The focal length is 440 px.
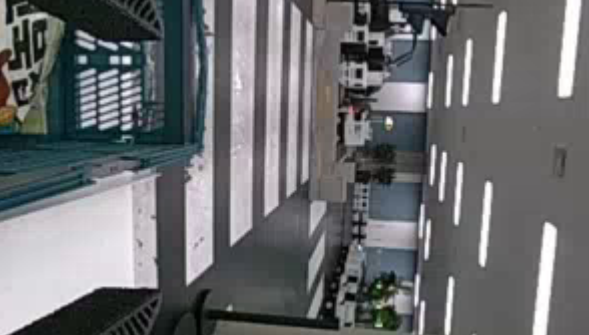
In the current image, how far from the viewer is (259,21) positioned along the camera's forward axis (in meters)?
3.69

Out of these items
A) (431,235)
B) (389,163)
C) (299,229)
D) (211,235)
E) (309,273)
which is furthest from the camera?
(389,163)

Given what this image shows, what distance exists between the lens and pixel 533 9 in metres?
4.63

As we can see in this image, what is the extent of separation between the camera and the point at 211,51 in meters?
2.75

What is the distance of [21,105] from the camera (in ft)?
1.31

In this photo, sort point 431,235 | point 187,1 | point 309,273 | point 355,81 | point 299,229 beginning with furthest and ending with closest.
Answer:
point 431,235 > point 355,81 > point 309,273 > point 299,229 > point 187,1

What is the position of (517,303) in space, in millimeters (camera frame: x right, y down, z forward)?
(2447, 1497, 4587)

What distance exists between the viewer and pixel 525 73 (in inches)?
187.85

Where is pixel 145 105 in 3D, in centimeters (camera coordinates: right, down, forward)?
(-16.3, -6.8, 48.8)

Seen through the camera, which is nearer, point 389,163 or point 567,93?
point 567,93

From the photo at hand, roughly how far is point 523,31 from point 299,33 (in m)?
2.66

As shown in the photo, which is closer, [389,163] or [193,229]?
[193,229]

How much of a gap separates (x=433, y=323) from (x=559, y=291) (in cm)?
704.5

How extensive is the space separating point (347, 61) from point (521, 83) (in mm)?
4512

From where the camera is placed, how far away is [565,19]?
3641 millimetres

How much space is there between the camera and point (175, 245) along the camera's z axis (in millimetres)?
2434

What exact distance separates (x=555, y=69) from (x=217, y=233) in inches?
134.28

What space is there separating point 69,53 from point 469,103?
812.9 centimetres

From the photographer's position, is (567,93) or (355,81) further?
(355,81)

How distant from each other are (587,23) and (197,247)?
3.45 metres

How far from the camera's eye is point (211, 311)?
9.455 ft

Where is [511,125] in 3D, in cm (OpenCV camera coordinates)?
(271.4, -52.5, 523.0)

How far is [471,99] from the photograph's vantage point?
7649mm
